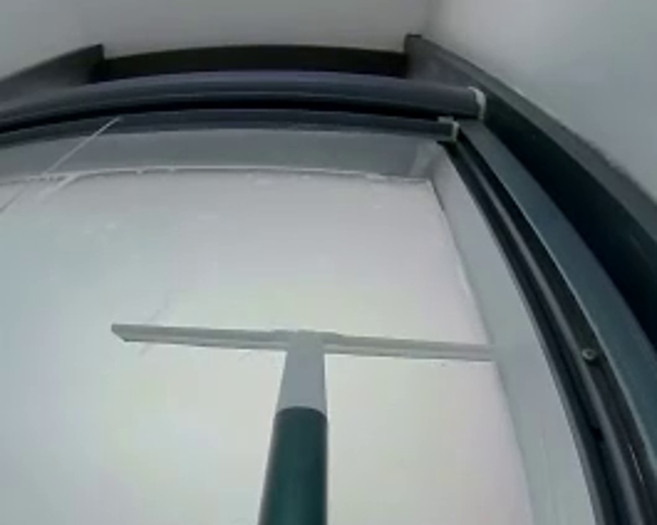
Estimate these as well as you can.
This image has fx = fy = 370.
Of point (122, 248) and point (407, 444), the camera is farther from point (122, 248).
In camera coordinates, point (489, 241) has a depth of 11.3 inches.
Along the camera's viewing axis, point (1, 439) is 6.4 inches out.
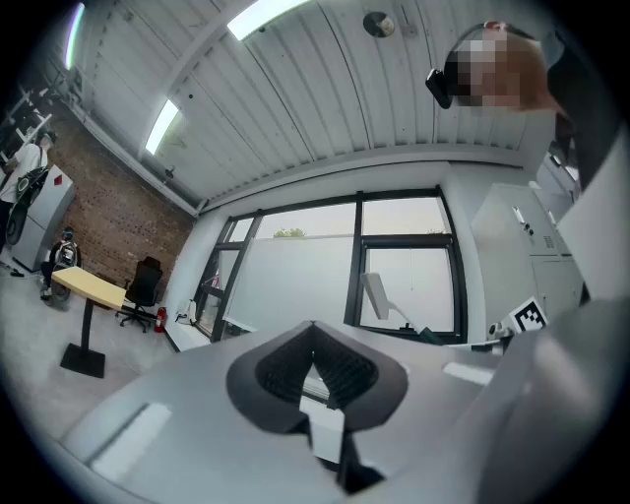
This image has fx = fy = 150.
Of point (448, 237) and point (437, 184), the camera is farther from point (437, 184).
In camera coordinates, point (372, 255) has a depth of 54.8 inches.
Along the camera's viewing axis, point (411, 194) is 58.5 inches out.
